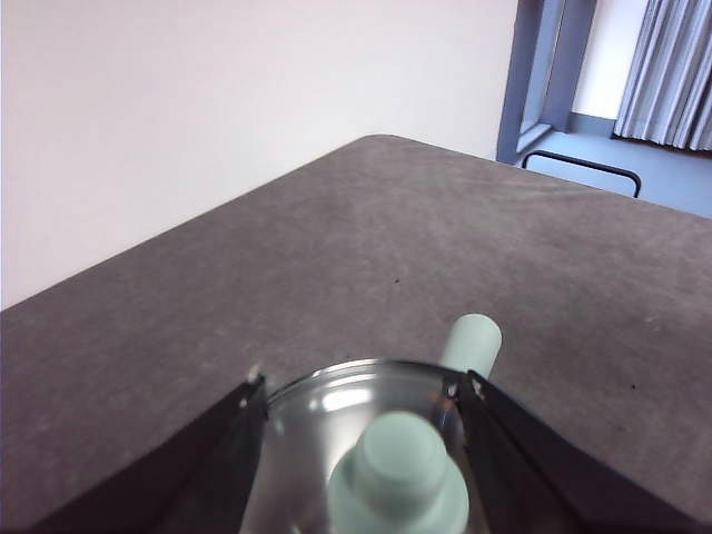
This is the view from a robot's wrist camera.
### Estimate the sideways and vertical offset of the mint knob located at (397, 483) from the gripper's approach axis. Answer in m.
Right by 0.011 m / down by 0.048 m.

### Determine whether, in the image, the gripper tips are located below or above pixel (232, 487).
Above.

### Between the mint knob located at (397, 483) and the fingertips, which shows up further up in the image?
The fingertips.

